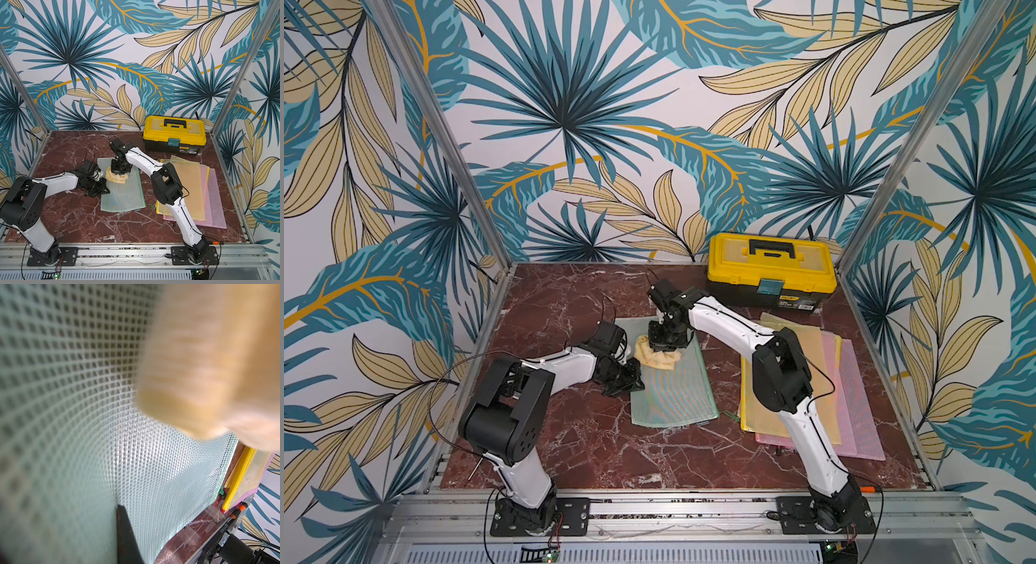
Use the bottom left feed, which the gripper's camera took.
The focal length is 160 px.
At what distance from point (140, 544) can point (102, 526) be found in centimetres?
7.8

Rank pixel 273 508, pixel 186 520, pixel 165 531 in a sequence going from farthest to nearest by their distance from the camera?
pixel 273 508 → pixel 186 520 → pixel 165 531

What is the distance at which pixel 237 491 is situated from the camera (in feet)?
1.08

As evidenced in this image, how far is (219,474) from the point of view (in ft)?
0.79

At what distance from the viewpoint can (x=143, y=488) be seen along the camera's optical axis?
11.5cm

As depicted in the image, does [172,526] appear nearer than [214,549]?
Yes

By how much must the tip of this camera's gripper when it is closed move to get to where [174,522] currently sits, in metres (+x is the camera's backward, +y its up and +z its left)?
(-0.091, -0.054, -0.053)

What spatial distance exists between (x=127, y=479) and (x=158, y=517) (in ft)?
0.24

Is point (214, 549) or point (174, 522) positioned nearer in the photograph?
point (174, 522)

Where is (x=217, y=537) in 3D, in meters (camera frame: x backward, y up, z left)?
(-0.423, -0.262, -0.186)

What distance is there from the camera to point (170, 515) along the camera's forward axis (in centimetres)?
16.8

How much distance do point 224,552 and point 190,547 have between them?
20.1 centimetres

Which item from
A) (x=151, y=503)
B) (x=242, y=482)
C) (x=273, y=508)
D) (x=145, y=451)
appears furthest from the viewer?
(x=273, y=508)

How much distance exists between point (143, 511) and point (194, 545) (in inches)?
10.26

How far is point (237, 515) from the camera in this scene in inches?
19.58

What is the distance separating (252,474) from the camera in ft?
1.24

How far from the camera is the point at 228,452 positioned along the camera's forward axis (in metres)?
0.23

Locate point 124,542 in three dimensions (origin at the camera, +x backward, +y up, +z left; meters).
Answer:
(-0.066, -0.047, 0.007)

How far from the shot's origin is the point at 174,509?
0.565ft

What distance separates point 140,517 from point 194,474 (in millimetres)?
77

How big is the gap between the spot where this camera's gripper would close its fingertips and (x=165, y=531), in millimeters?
107

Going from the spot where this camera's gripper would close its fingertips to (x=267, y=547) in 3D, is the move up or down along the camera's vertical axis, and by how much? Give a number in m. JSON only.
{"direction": "down", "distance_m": 0.391}

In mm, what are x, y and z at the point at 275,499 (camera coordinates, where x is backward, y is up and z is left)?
(-654, -257, -482)

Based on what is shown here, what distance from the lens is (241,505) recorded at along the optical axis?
1.733 ft

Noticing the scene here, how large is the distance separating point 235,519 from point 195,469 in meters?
0.46

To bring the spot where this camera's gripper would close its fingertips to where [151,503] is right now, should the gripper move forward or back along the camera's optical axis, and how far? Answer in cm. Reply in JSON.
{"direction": "forward", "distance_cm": 3.7}
